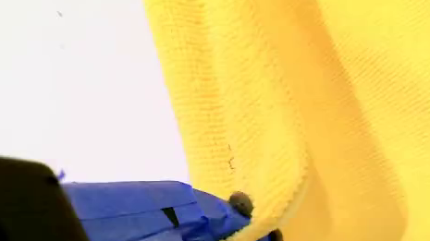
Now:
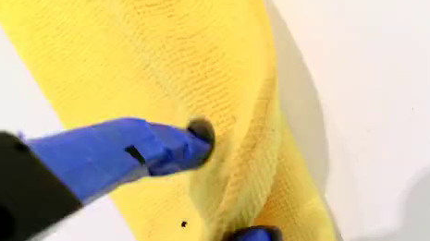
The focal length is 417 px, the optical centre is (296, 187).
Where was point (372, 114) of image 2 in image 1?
out of view
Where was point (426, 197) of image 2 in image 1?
out of view
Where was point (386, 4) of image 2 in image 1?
out of view
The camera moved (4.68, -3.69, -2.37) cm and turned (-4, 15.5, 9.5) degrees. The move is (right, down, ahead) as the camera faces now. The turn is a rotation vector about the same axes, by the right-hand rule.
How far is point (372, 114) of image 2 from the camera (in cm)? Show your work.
Same point in image 1: out of view, so can't triangulate
Estimated depth: about 17.2 cm
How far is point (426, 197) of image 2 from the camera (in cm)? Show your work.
Same point in image 1: out of view, so can't triangulate
Estimated depth: about 17.5 cm
